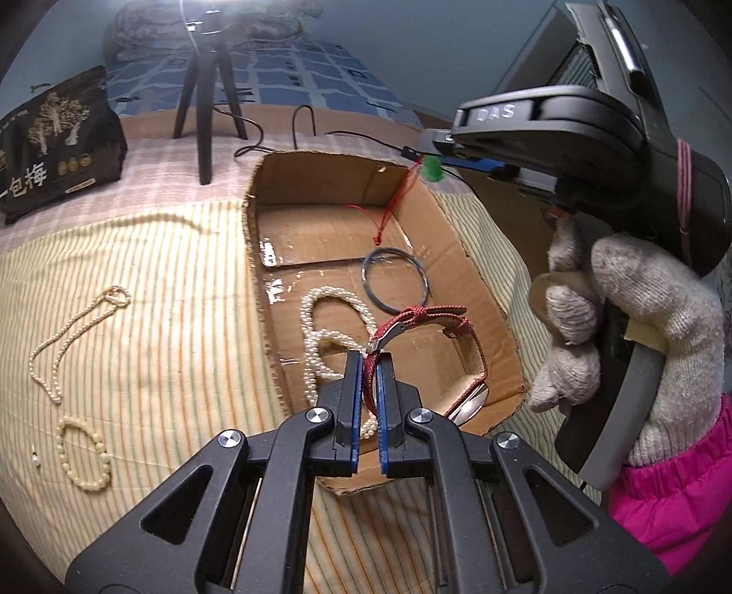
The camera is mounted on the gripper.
the pendant at [433, 169] z distance from camera	17.2 cm
3D distance between the striped cloth at [160, 320] and the pendant at [433, 169]	22.8 cm
the striped cloth at [160, 320] distance to camera	17.5 cm
the point at [404, 387] range from camera	9.5 cm
